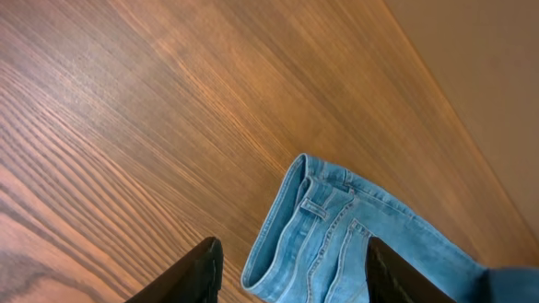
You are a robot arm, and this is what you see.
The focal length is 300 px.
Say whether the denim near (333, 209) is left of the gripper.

No

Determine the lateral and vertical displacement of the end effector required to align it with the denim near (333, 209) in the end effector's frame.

Right: 53 mm, then down: 195 mm

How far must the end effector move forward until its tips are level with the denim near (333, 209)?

270 mm

